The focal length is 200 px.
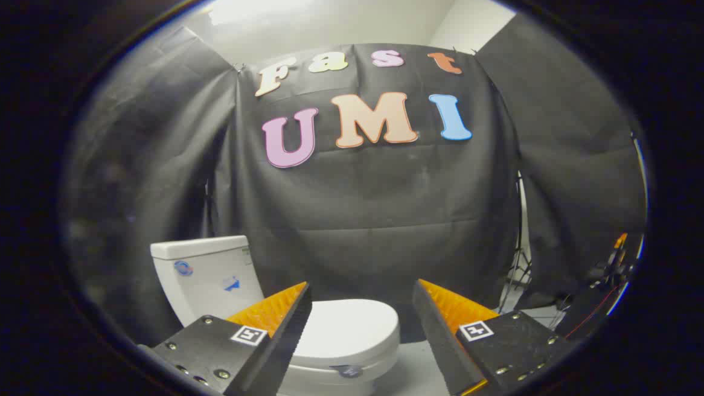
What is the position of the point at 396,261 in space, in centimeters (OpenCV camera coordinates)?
(15.7, 25.4, 65.3)

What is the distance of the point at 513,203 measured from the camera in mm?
629

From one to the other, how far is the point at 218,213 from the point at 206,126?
0.474m

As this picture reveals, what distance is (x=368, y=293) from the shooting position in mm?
661

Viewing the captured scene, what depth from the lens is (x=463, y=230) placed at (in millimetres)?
629

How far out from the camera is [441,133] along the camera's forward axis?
670 mm

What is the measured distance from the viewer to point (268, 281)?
0.718m

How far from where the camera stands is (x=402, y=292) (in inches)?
25.34

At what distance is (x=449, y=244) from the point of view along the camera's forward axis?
633 mm

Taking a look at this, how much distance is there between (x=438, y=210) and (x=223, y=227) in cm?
87.7

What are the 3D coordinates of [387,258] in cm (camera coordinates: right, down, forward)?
(12.3, 24.4, 65.8)

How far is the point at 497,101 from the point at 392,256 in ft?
3.045

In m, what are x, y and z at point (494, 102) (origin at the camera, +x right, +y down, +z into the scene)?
(0.633, -0.520, 0.629)

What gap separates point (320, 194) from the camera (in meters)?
0.699

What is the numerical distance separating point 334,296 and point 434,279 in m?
0.390

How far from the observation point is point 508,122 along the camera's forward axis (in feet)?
2.016

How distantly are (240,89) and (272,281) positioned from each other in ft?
3.597

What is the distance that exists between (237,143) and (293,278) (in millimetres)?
708
